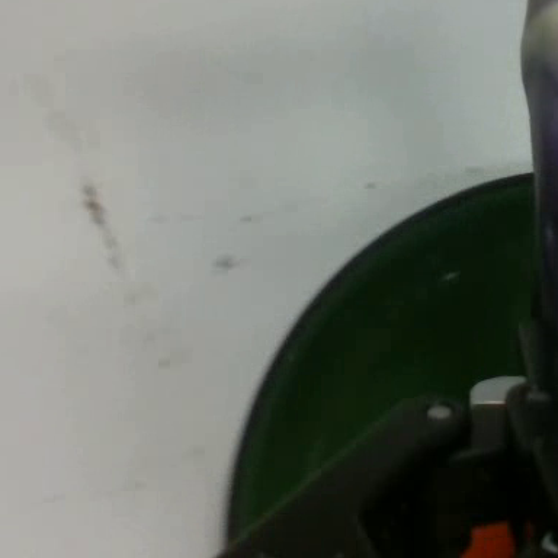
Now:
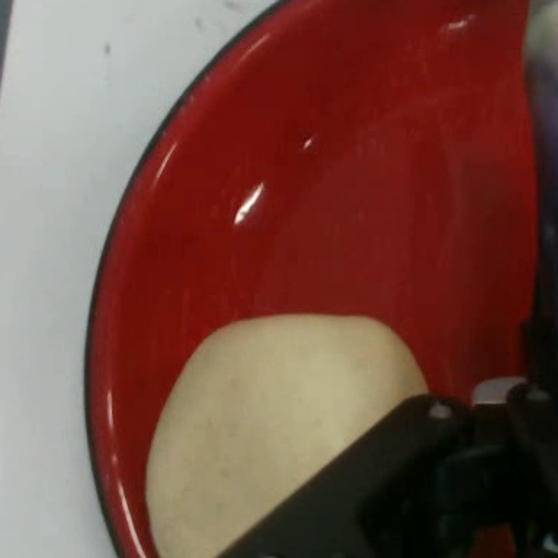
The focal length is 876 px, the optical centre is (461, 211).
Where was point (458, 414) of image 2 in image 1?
on the gripper
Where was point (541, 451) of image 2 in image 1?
on the gripper
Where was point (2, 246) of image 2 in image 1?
out of view
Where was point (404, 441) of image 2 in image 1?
on the gripper
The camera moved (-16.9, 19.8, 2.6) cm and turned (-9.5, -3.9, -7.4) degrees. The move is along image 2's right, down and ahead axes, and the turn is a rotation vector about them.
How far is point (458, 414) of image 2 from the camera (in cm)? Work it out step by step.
Match in image 1: it moves with the camera, so can't triangulate
Depth ≈ 13.4 cm
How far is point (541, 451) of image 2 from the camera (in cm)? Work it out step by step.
Match in image 1: it moves with the camera, so can't triangulate
Depth ≈ 11.4 cm
